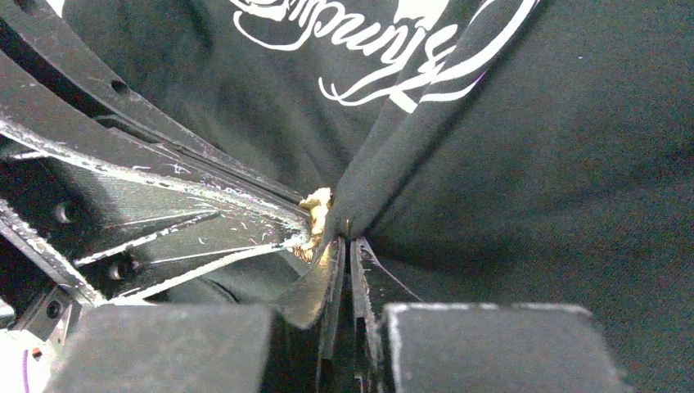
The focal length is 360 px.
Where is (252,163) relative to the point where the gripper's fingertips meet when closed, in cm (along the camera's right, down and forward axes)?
(-5.6, -4.0, 5.6)

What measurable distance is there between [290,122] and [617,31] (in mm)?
144

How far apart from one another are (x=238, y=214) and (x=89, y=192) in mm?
50

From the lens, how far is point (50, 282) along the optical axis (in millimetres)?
124

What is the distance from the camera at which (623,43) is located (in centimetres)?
11.2

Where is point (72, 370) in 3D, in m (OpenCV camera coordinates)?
(-0.024, 0.015, 0.031)

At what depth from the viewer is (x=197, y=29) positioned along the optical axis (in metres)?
0.228

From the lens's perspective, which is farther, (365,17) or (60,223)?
(365,17)

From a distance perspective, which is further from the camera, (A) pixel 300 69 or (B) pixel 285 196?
(A) pixel 300 69

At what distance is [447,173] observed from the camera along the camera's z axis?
0.135 m

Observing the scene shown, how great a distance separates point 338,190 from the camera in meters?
0.147

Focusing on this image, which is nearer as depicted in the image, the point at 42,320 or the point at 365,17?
the point at 42,320

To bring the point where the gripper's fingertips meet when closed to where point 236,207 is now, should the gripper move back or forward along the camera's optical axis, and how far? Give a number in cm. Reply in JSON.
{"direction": "back", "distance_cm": 2.0}

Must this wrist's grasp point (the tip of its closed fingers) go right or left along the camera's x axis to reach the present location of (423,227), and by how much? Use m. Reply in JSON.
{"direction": "right", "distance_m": 0.030}

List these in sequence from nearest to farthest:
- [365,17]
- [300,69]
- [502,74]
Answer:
[502,74] < [365,17] < [300,69]

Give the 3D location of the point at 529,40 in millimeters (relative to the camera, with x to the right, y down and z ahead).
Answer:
(62, -55, 121)

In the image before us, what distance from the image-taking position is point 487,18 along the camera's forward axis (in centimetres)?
11.6

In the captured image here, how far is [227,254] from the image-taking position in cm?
14.1

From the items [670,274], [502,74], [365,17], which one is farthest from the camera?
[365,17]

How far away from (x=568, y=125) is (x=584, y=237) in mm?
38

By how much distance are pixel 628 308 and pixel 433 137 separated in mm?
83

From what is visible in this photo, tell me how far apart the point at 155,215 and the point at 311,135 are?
0.281 ft

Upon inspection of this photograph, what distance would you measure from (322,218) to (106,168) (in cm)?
7.4

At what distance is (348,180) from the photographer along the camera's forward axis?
0.476 ft

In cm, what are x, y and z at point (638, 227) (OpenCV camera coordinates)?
(8.9, 0.8, 10.8)

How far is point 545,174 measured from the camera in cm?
12.2

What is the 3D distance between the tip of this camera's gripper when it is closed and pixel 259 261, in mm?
73
